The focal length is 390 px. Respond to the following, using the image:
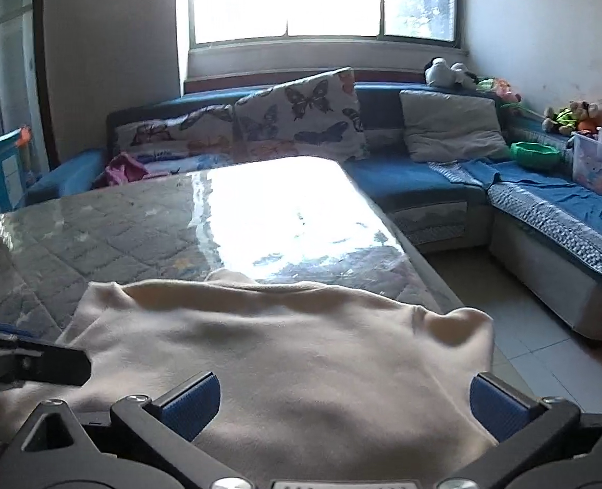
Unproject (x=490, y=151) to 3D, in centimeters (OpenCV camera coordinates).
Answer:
(98.1, -51.4, 182.5)

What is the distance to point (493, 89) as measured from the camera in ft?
6.858

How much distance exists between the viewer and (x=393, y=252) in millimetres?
335

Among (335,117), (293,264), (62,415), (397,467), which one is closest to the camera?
(62,415)

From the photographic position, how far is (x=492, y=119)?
193.8 centimetres

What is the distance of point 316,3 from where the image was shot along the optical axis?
8.034 ft

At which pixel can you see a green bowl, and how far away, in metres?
(535,154), 1.610 metres

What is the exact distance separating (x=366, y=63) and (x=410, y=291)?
2.658 m

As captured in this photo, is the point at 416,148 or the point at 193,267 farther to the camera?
the point at 416,148

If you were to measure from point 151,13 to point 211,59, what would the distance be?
0.702m

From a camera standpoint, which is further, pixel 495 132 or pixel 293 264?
pixel 495 132

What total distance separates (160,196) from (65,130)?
1816 millimetres

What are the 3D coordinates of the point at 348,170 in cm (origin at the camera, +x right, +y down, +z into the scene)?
(21.1, -34.0, 173.2)

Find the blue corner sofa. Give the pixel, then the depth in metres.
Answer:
[579, 218], 1.144 metres

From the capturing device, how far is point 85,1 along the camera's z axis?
1550mm

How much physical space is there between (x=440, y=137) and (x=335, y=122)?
1.878 ft

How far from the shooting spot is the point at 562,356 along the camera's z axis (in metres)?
1.038

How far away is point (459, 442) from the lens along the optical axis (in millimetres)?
133

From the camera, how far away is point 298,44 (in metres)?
2.424
